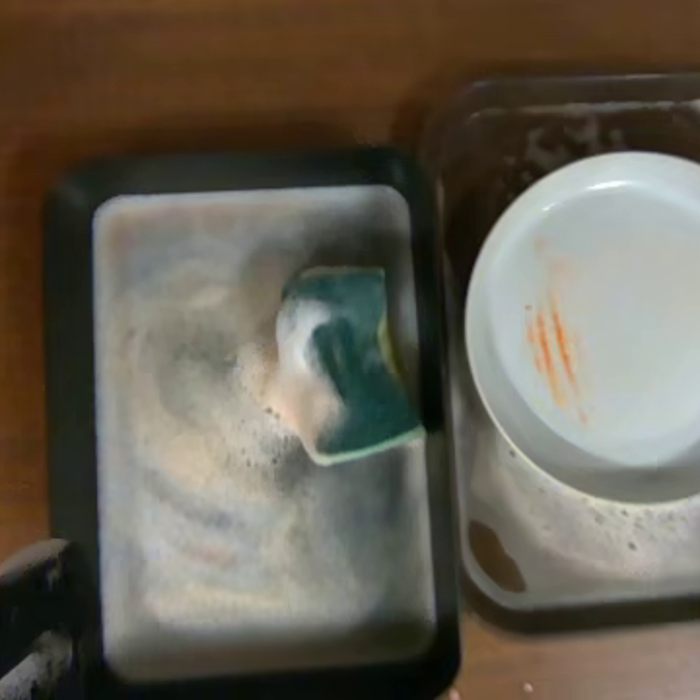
Q1. How broad is the sponge @ [345, 407]?
A1. about 0.058 metres

Q2. Quick question, how long is the sponge @ [345, 407]?
A2. about 0.095 metres

